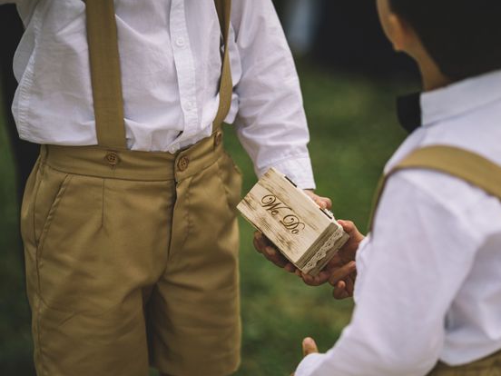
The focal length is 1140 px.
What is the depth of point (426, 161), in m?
1.200
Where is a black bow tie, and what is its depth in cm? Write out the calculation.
Position in the image: (409, 112)
Edges: (408, 94), (410, 133)
Size in pixels = √((410 - 408)² + (133 - 94)²) = 39 px
True size ≈ 4.5 cm
Distance from the camera = focal length · true size / size in pixels = 1140 · 4.5 / 39 = 131.5 cm
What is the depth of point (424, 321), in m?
1.211
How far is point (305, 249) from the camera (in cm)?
156.8
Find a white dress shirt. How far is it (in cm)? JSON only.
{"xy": [441, 253], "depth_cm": 118.7}
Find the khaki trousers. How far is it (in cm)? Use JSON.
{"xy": [131, 267], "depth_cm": 157.8}
